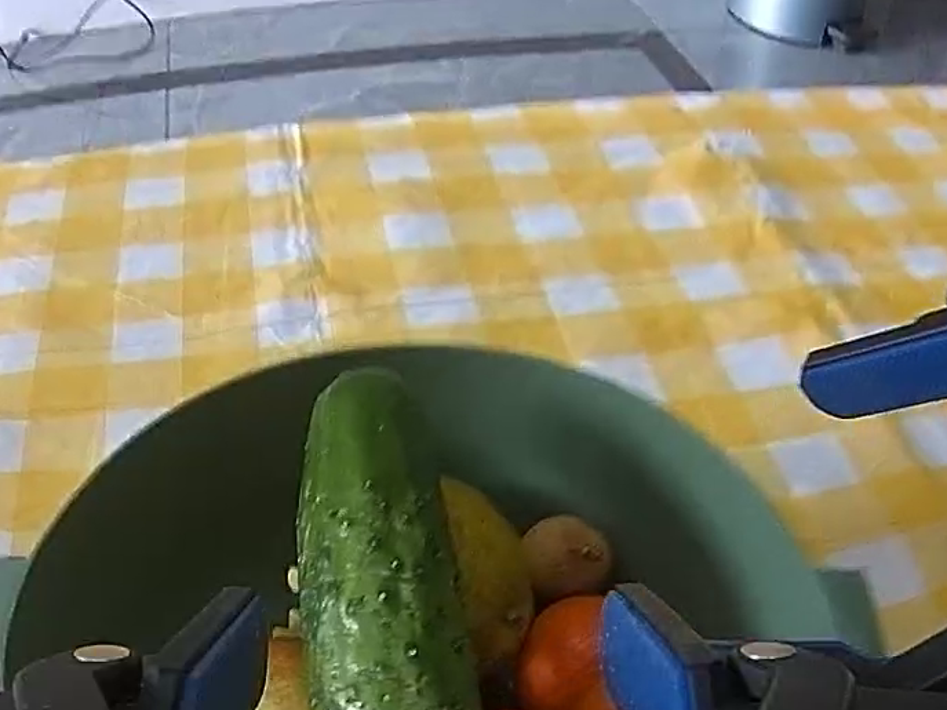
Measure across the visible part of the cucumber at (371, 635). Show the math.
Real size ≈ 3.7 cm
Opposite edges: (302, 643), (470, 626)
Size in the image = sqrt((470 - 302)^2 + (643 - 626)^2) = 169 px
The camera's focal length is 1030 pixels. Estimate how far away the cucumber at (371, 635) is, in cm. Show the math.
Distance from the camera = focal length * real size / size in the image = 1030 * 3.7 / 169 = 22.6 cm
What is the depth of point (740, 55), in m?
1.561
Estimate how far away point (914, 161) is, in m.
0.546
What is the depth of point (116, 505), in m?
0.265
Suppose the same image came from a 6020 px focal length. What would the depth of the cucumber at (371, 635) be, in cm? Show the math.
Distance from the camera = focal length * real size / size in the image = 6020 * 3.7 / 169 = 131.8 cm
